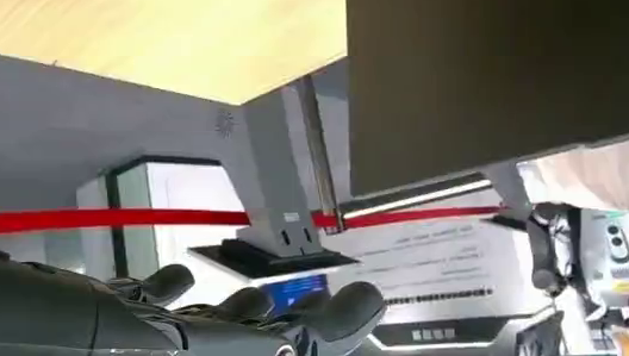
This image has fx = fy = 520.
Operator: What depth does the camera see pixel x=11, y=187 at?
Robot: About 269.2cm.
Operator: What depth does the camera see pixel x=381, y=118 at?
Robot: About 31.4cm.
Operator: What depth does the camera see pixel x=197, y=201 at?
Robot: About 294.0cm.
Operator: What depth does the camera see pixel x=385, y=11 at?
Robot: About 33.8cm.
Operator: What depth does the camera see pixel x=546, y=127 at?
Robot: About 26.0cm.
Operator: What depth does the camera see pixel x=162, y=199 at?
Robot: About 279.2cm.
